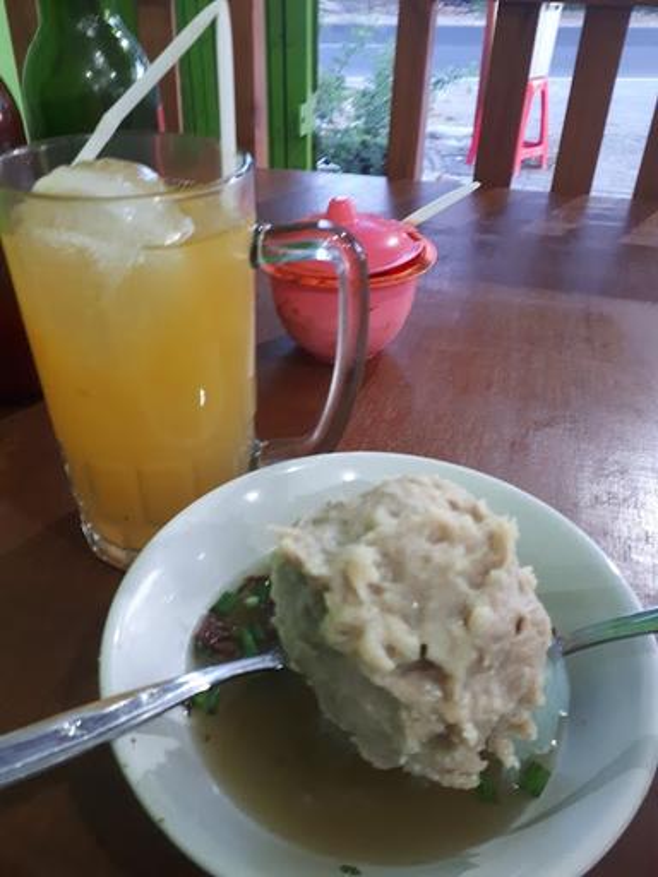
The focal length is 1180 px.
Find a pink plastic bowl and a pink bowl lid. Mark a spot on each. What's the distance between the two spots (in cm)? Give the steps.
Pink plastic bowl: at (323, 305), depth: about 78.1 cm
Pink bowl lid: at (370, 237), depth: about 79.1 cm
Gap in the image plane: about 5.7 cm
Depth gap = 79.1 - 78.1 = 1.0 cm
Total distance = sqrt(gap in the image plane^2 + depth gap^2) = sqrt(5.7^2 + 1.0^2) = 5.8 cm
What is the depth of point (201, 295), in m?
0.627
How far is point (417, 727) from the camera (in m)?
0.538
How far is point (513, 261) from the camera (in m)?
0.968
